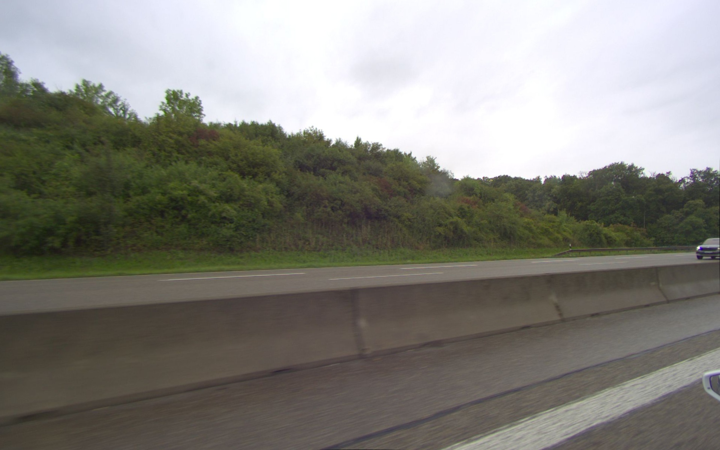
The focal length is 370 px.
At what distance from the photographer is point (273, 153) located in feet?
109

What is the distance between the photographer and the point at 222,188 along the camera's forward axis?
85.3 feet

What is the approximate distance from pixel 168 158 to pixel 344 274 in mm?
20955

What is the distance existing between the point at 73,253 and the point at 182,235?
5.53m

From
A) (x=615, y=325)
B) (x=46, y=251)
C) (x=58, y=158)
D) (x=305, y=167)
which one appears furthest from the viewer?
(x=305, y=167)

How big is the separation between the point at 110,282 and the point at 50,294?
3.58 metres

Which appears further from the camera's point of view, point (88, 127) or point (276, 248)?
point (88, 127)

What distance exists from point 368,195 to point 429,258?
8435 millimetres

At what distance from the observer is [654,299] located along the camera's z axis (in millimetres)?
8129

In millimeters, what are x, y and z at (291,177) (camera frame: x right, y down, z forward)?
(-6554, -4390, 33890)

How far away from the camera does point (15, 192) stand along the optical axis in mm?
20709

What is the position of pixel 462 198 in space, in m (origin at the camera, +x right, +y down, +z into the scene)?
(11.81, -3.34, 43.86)

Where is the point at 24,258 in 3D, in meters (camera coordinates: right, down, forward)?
(-17.40, 1.52, 19.02)

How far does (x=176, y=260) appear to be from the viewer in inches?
864

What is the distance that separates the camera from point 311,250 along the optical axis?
2717 cm

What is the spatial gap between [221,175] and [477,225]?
25670mm

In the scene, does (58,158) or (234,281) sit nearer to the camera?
(234,281)

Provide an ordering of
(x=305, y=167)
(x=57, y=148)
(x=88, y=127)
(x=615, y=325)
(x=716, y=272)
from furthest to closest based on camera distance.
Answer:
1. (x=305, y=167)
2. (x=88, y=127)
3. (x=57, y=148)
4. (x=716, y=272)
5. (x=615, y=325)

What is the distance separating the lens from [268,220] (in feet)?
89.6

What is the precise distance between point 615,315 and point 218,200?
23998 mm

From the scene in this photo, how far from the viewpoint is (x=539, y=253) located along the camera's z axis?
34376 millimetres

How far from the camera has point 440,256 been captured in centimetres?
2844

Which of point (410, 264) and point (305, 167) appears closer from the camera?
point (410, 264)
